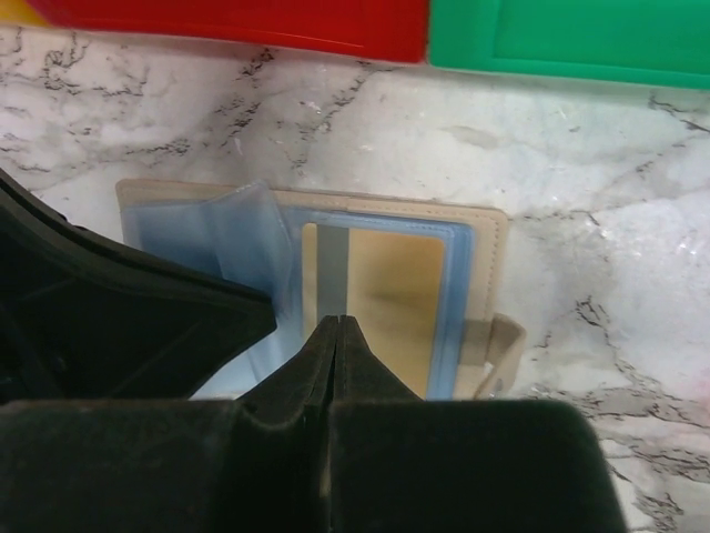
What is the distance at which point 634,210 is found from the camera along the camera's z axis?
14.5cm

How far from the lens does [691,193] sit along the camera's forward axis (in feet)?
0.455

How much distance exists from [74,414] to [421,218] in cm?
13.9

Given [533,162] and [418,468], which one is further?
[533,162]

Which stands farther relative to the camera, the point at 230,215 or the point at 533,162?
the point at 230,215

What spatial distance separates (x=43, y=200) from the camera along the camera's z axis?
0.668 feet

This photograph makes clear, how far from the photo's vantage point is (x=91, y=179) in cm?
19.3

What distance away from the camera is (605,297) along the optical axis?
0.158 metres

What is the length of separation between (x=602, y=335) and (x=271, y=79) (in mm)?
156

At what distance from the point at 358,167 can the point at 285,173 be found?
3.0 cm

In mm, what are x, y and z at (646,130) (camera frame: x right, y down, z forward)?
(91, -43, 135)

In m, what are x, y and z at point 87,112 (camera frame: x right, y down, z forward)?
(-0.114, -0.066, 0.181)

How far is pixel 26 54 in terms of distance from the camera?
178mm

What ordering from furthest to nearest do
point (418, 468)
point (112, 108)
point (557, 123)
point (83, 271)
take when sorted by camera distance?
point (112, 108) > point (557, 123) > point (83, 271) > point (418, 468)

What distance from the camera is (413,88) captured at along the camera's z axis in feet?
0.484

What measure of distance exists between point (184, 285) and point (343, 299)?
0.061 meters

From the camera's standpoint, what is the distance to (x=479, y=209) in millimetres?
155

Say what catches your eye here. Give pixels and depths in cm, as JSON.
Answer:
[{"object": "card holder", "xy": [480, 227], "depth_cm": 15.8}]
